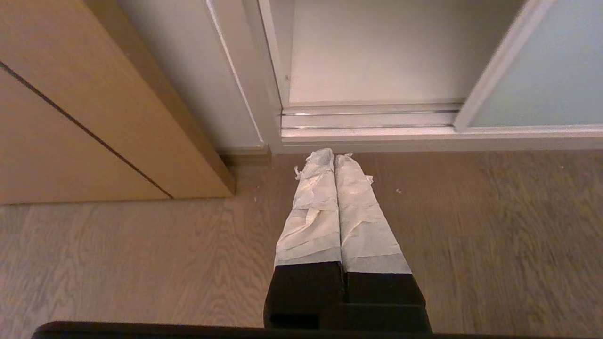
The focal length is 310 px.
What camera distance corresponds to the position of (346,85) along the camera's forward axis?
2.726 feet

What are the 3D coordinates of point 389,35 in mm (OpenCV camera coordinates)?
(260, -409, 899)

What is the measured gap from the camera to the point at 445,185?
0.767m

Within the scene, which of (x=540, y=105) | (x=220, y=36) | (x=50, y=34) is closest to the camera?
(x=50, y=34)

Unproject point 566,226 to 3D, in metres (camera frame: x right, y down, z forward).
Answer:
(0.616, 0.121, 0.702)

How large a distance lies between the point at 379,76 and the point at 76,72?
0.690 metres

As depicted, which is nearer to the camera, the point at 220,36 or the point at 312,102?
the point at 220,36

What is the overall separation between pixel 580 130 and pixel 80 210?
1.282 m

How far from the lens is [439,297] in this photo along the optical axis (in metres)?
0.657

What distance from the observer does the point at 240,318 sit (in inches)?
26.35

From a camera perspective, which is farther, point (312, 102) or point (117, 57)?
point (312, 102)

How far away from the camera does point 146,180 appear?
673 millimetres

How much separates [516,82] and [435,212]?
32.3cm

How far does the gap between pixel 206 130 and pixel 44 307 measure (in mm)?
566

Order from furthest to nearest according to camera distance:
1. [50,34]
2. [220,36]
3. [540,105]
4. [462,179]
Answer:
[462,179]
[540,105]
[220,36]
[50,34]

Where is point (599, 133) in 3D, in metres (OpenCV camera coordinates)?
(0.718, -0.097, 0.729)

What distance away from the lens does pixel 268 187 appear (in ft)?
2.624

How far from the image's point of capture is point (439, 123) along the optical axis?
76.2 cm

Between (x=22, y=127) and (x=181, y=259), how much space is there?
0.408 metres

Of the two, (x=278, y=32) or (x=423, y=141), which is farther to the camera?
(x=423, y=141)

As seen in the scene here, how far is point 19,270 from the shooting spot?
2.480 feet

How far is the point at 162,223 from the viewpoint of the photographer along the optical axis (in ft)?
2.555

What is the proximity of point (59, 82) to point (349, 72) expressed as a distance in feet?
2.163
